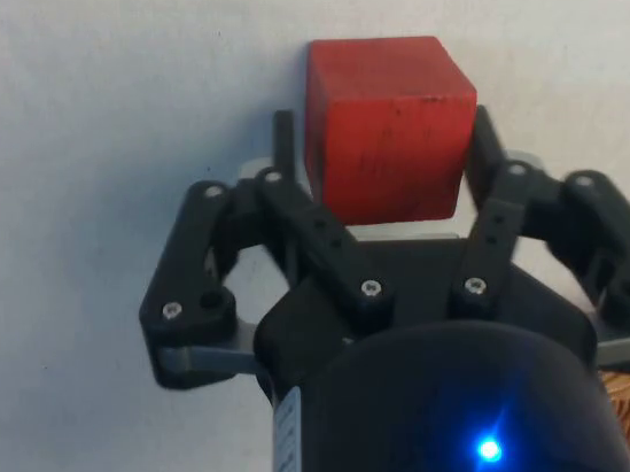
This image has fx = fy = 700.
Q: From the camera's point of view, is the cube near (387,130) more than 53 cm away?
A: no
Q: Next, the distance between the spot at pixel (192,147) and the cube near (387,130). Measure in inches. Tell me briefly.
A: The distance from the spot at pixel (192,147) to the cube near (387,130) is 3.6 in.
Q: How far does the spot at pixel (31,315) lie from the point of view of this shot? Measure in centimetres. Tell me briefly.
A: The z-distance from the camera to the spot at pixel (31,315) is 31.4 cm.
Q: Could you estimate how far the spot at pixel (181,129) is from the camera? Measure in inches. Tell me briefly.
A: The spot at pixel (181,129) lies at roughly 10.6 in from the camera.
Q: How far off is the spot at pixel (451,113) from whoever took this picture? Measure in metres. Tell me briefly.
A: In this image, the depth of the spot at pixel (451,113) is roughly 0.214 m.
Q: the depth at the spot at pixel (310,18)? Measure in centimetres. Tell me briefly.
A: The spot at pixel (310,18) sits 25.1 cm from the camera.
